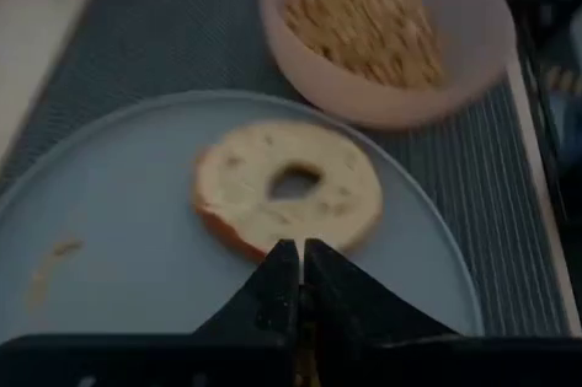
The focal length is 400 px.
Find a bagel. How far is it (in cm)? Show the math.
Pixel: (268, 149)
Edge pixels: (194, 197), (378, 182)
Apparent span = √((378 − 194)² + (197 − 182)²) = 185 px
Real span ≈ 11.2 cm
Distance = focal length × real span ÷ apparent span = 400 × 11.2 ÷ 185 = 24.2 cm
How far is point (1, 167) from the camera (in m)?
0.24
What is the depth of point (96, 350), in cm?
3.4
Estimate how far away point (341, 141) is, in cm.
25.7
